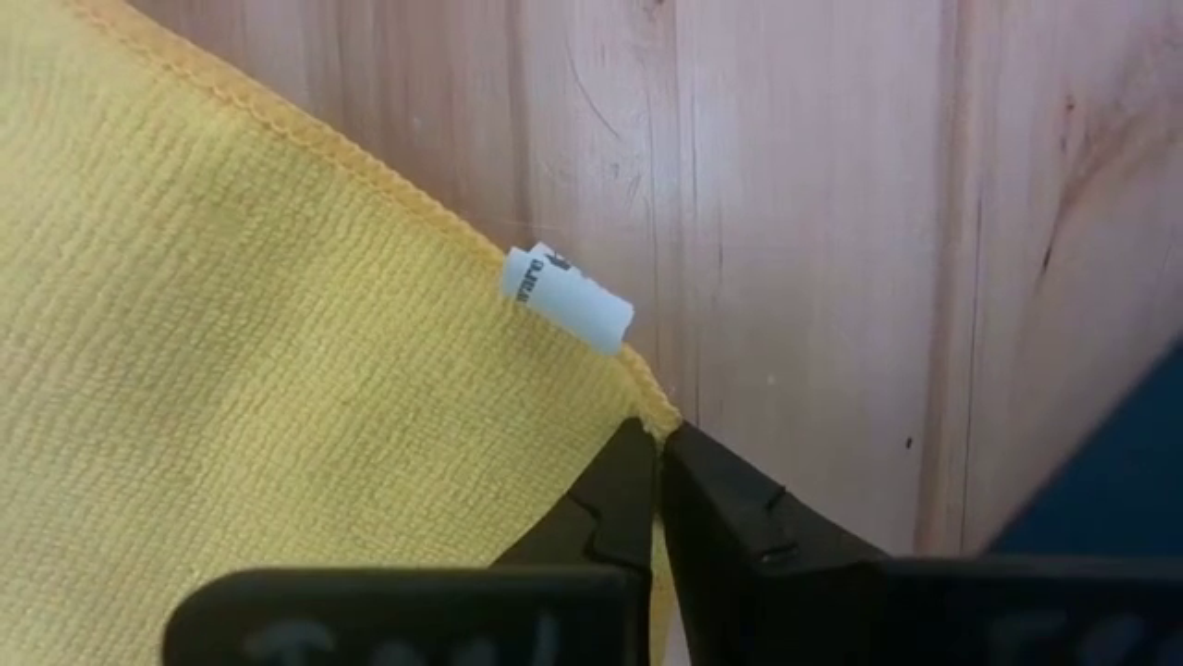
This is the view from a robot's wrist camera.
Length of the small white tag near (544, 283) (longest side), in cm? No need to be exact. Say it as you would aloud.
two centimetres
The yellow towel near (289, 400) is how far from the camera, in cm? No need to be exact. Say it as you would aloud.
ten centimetres
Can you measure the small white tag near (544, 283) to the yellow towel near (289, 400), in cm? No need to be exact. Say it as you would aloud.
five centimetres
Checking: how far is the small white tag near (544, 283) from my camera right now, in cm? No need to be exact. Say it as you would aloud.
ten centimetres
